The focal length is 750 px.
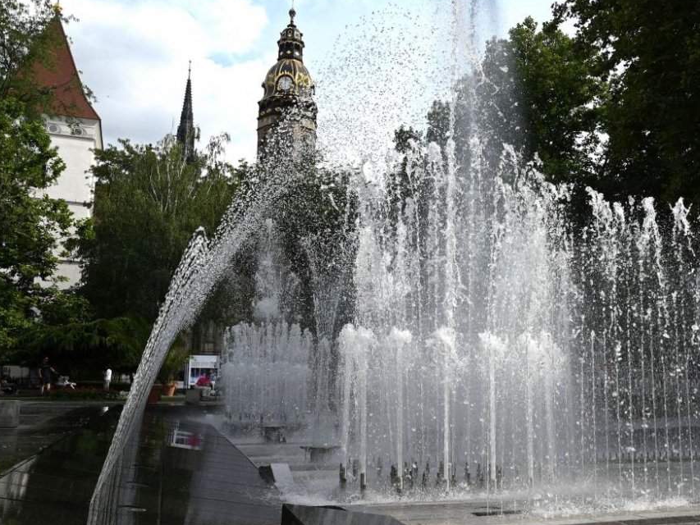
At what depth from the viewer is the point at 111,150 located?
38.9 metres

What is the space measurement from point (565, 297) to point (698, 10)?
21.2ft

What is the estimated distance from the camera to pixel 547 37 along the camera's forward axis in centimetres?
2803

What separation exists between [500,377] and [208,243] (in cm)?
1966

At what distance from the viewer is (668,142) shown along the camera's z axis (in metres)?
15.9

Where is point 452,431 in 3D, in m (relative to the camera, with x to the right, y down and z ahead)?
(1.54, 2.55, 11.15)

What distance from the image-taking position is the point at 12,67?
3140 cm

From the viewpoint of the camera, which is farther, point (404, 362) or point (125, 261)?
point (125, 261)

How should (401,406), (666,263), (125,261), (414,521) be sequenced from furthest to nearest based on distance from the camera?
(125,261) → (666,263) → (401,406) → (414,521)

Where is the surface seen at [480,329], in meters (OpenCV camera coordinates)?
(3.18, 1.63, 18.02)

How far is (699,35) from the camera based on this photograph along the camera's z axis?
1433cm

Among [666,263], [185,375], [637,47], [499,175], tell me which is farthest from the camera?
[185,375]

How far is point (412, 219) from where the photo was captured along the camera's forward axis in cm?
2725

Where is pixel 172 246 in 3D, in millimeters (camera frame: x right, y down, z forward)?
(-7468, -674, 31962)

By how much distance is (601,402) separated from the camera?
18.6m

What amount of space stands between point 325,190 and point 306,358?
14499 millimetres

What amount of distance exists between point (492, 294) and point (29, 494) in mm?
10809

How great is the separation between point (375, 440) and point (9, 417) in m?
6.85

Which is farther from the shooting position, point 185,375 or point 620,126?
point 185,375

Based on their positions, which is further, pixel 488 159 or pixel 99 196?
pixel 99 196

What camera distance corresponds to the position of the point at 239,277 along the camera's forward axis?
3730 cm

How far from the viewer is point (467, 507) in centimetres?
651

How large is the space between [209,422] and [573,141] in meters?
16.8
